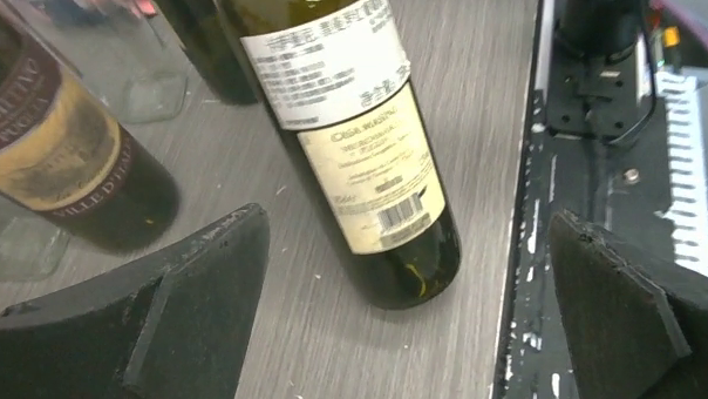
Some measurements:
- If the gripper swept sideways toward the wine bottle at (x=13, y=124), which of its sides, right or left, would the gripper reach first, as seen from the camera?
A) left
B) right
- B
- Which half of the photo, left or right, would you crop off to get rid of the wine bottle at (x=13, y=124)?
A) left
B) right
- A
